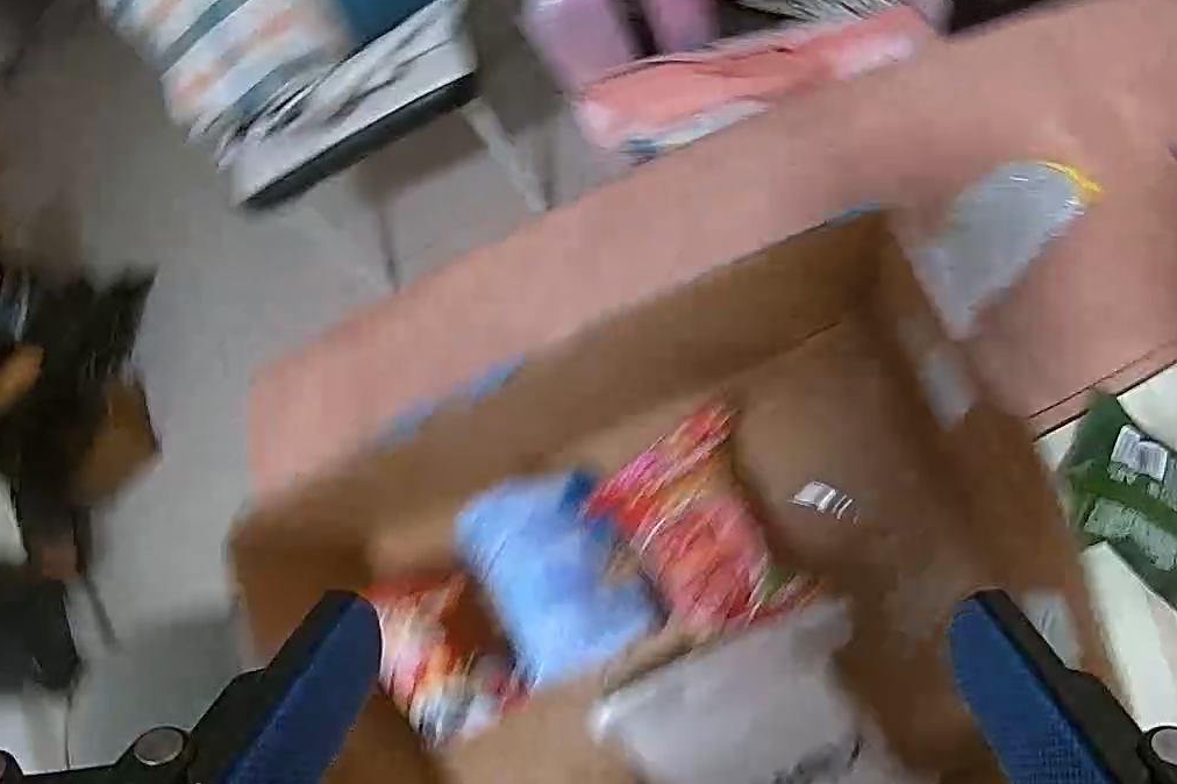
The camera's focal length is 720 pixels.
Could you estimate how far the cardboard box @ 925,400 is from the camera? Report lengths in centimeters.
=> Maybe 33.0 cm.
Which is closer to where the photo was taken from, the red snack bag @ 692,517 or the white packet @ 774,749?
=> It looks like the white packet is nearer.
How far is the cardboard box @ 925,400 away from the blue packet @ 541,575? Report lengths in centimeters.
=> Roughly 20.5 cm.
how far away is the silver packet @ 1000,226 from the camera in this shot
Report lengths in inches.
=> Depth: 13.8 in.
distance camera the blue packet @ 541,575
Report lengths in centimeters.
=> 34.0 cm from the camera.
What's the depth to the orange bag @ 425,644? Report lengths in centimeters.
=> Close to 33.1 cm.
